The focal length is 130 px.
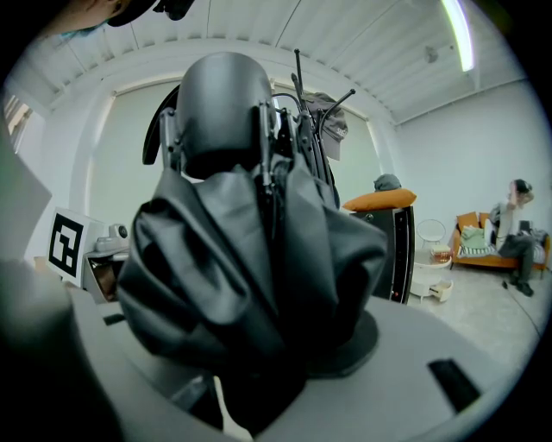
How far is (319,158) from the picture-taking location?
398mm

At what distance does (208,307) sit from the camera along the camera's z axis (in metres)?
0.05

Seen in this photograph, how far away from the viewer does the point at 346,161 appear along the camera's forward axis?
1.29m

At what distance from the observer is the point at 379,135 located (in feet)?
4.71

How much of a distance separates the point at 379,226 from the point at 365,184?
92.9 centimetres

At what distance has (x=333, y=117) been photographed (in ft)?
1.22

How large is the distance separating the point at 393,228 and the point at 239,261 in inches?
37.92

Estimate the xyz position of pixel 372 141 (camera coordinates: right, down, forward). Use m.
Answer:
(1.556, -1.235, 1.545)

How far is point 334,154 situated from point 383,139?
1.99 metres

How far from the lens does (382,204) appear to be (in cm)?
70.7

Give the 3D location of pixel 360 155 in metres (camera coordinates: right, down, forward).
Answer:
(1.151, -0.838, 1.395)

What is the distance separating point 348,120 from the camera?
4.564ft

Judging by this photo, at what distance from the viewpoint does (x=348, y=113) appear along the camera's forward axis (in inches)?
55.32

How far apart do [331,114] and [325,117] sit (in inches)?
1.34

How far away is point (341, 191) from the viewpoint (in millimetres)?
1230

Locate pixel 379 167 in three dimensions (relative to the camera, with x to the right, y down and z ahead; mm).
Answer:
(1613, -800, 1541)
